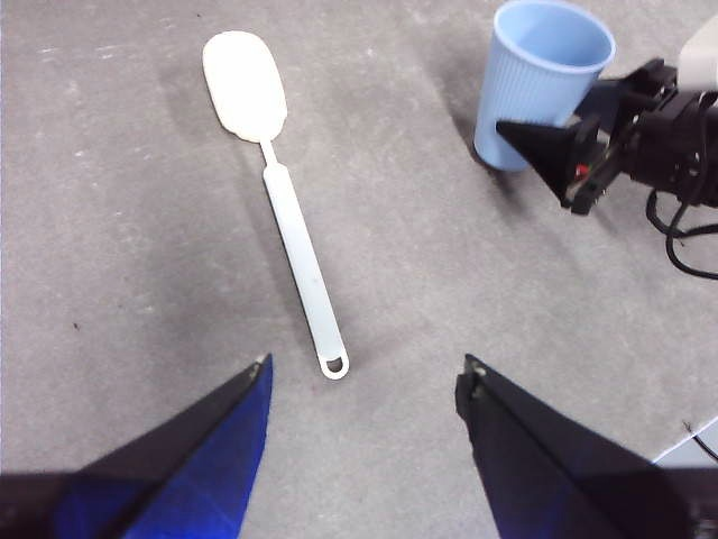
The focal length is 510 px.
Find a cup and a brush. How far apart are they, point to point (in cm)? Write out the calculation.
Cup: at (539, 78), depth ≈ 34.5 cm
Brush: at (298, 241), depth ≈ 36.8 cm
Gap in the image plane ≈ 19.8 cm
Depth gap = 36.8 - 34.5 = 2.3 cm
Straight-line distance = √(gap in the image plane² + depth gap²) = √(19.8² + 2.3²) = 19.9 cm
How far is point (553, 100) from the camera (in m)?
0.36
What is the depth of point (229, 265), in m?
0.37
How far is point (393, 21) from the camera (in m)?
0.52
